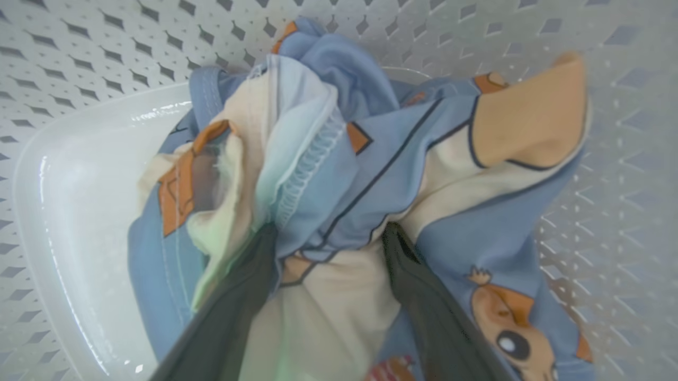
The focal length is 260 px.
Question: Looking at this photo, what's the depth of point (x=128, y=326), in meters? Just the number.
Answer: 0.134

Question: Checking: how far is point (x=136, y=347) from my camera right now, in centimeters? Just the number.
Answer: 13.5

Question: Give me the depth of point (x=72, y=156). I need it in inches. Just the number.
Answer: 4.7

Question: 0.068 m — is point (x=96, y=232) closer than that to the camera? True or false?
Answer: False

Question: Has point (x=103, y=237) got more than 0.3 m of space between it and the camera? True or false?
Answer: False

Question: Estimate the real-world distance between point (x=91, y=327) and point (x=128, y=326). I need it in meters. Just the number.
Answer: 0.019

